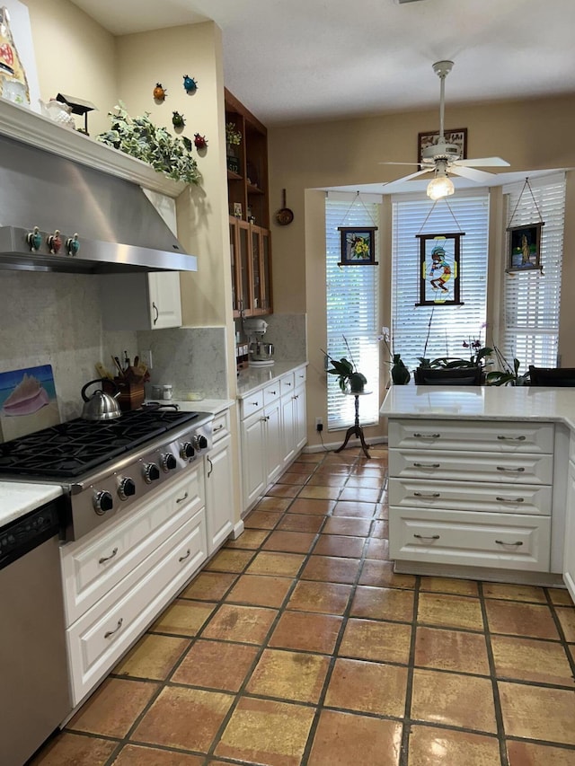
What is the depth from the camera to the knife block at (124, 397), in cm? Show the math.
Edge pixels: (103, 387), (144, 387)
Actual size across the line of sight ≈ 22.9 cm
Size in the image = 144 - 103 = 41 px
Focal length ≈ 560 px
Depth = focal length * actual size / size in the image = 560 * 22.9 / 41 = 312.8 cm
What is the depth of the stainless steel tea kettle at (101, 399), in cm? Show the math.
Edge pixels: (101, 377), (101, 420)
Actual size across the line of sight ≈ 22.1 cm
Size in the image = 420 - 377 = 43 px
Depth = focal length * actual size / size in the image = 560 * 22.1 / 43 = 287.8 cm
